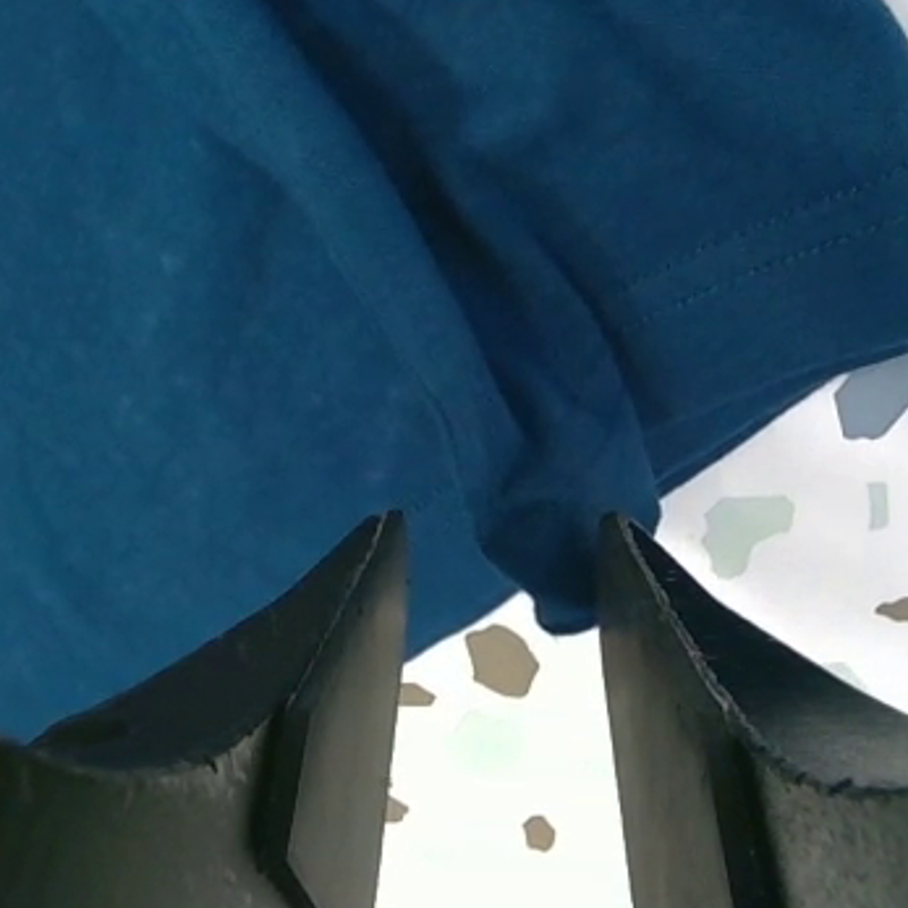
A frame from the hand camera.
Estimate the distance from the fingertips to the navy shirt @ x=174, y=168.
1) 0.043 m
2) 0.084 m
2
